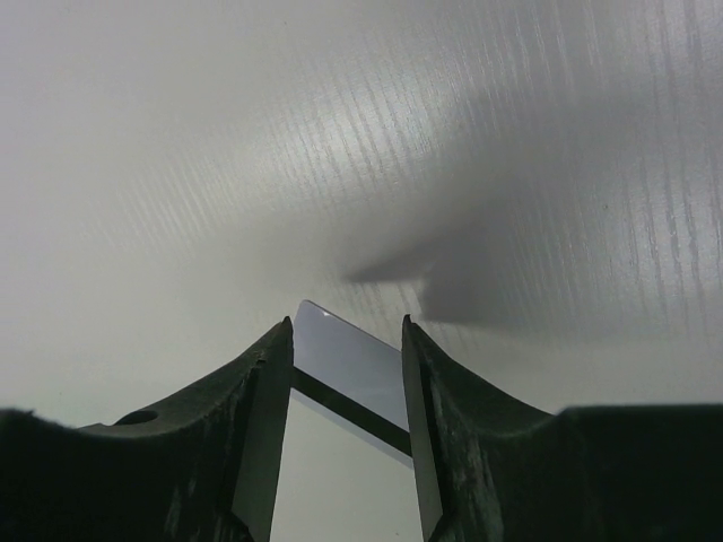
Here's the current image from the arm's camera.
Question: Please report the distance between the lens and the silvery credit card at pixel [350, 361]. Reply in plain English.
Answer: About 180 mm.

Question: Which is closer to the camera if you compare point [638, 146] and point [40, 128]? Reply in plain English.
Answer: Point [638, 146] is closer.

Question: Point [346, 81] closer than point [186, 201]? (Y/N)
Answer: Y

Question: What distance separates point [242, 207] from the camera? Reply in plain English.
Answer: Its depth is about 167 mm.

